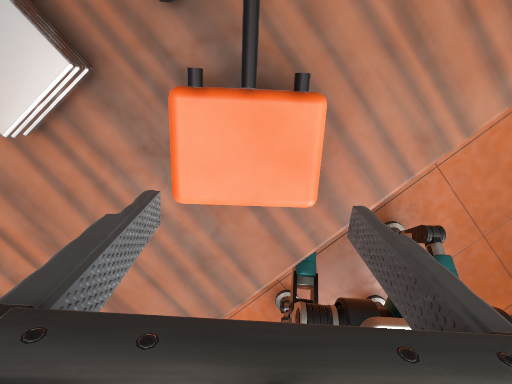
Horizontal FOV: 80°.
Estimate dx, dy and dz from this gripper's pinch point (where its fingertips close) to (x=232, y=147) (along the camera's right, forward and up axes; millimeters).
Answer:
(-20, 42, 52)

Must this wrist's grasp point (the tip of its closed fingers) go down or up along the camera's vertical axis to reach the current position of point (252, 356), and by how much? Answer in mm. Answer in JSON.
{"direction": "down", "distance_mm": 20}

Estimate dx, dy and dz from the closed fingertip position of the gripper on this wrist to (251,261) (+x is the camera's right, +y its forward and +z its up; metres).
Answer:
(-0.006, 0.164, -0.070)

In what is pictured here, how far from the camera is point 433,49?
0.304 metres

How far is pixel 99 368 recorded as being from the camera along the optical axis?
5.9 cm

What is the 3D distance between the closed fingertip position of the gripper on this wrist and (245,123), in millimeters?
80

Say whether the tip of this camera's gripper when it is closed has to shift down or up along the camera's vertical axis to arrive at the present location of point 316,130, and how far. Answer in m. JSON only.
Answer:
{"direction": "up", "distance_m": 0.065}

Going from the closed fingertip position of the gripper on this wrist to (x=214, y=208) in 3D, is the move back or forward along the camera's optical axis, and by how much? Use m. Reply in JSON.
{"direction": "forward", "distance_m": 0.142}

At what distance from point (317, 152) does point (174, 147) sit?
0.118m

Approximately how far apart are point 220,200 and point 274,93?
0.326 ft

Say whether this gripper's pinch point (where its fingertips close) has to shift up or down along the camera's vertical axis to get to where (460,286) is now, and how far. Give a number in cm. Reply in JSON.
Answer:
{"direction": "down", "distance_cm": 2.2}

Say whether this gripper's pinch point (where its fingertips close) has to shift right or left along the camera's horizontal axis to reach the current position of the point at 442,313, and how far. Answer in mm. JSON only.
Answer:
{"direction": "right", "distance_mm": 67}

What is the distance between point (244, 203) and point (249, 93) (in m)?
0.092

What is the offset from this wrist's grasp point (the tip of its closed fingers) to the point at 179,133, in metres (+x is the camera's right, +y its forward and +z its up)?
(-0.062, 0.038, 0.063)

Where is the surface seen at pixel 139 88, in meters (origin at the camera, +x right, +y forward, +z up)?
(-0.119, 0.310, 0.106)

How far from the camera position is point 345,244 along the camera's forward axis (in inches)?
48.25

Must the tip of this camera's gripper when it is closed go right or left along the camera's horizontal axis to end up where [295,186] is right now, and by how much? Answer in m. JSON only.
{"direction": "right", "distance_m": 0.034}

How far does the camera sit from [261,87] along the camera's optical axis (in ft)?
1.023

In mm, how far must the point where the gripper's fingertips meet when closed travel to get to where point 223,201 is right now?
64

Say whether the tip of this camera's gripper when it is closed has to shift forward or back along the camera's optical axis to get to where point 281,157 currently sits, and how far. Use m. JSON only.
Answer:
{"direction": "forward", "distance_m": 0.045}
